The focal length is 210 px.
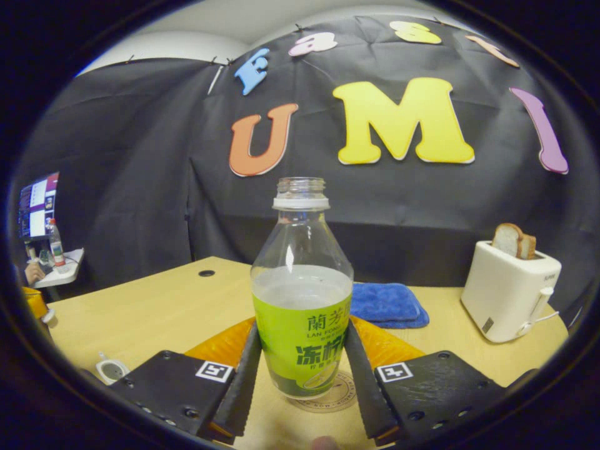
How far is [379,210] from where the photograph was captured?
1.652 feet

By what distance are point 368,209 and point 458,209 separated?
0.241m

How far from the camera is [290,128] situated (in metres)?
0.620

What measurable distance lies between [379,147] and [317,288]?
52.2 centimetres

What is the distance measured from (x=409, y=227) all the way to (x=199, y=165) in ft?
2.655

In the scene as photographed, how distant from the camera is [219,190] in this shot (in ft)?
2.387

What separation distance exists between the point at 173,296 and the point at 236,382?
1.591 feet

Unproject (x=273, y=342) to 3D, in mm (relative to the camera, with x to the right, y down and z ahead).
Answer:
(-15, 74, 98)

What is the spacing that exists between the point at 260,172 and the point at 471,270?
688 mm

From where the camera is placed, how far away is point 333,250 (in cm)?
10.6

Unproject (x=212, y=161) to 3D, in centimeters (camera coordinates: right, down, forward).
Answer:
(-34.8, -29.8, 74.7)

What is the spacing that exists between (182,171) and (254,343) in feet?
3.090

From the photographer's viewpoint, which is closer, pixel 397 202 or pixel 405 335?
pixel 405 335

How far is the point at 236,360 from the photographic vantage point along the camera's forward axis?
0.237 ft

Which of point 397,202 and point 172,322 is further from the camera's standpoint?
point 397,202

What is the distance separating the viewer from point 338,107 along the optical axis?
0.530 m

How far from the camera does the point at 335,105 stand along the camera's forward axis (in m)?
0.534

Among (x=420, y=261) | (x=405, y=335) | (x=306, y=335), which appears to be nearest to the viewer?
(x=306, y=335)

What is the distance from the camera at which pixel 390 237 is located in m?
0.495

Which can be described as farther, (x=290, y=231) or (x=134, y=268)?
(x=134, y=268)

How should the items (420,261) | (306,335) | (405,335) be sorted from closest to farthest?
1. (306,335)
2. (405,335)
3. (420,261)

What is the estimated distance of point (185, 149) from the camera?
80.3cm

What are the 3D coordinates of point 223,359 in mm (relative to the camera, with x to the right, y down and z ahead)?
(-37, 70, 72)
